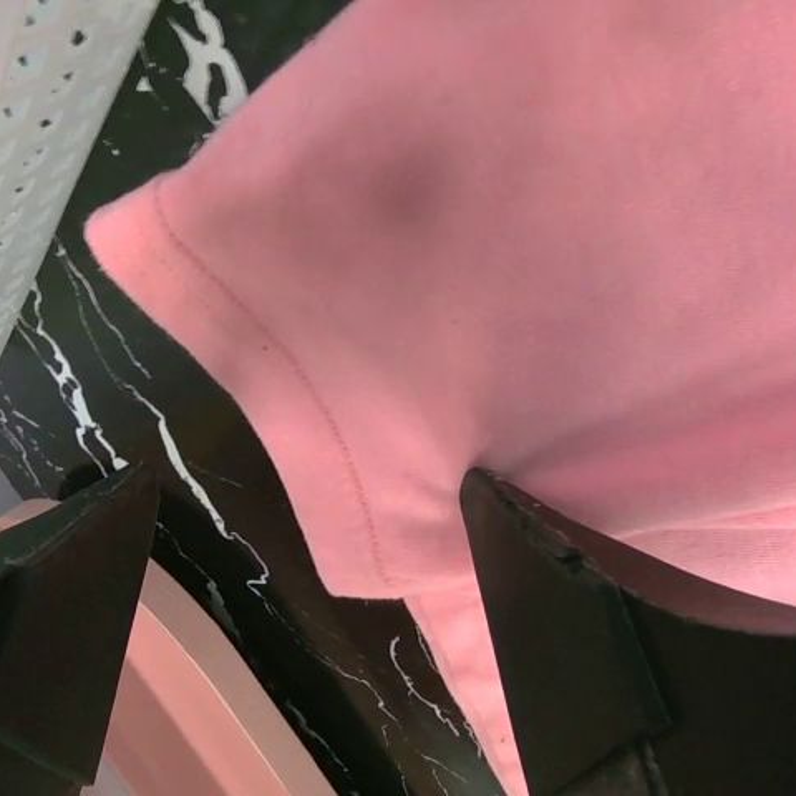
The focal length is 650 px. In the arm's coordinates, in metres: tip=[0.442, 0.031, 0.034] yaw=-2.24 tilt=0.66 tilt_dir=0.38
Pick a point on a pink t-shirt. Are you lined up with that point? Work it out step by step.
Pink t-shirt: at (526, 239)
Spot straight below the gripper: (345, 454)
Offset right in the image ≈ 0.035 m
Offset up in the image ≈ 0.061 m
Image right, in the arm's axes = (cos(yaw), sin(yaw)) = (cos(-2.24), sin(-2.24)) = (-0.620, -0.784)
Image up, in the arm's axes = (-sin(yaw), cos(yaw)) = (0.784, -0.620)
Move = offset right × image right + offset up × image up = 0.035 × (-0.620, -0.784) + 0.061 × (0.784, -0.620) = (0.026, -0.065) m
Goal = tip + move = (0.442, 0.031) + (0.026, -0.065) = (0.468, -0.034) m
Distance to move = √(0.026² + (-0.065)²) = 0.070 m
Lined up (within 0.02 m)? 0.070 ≥ 0.02, so no
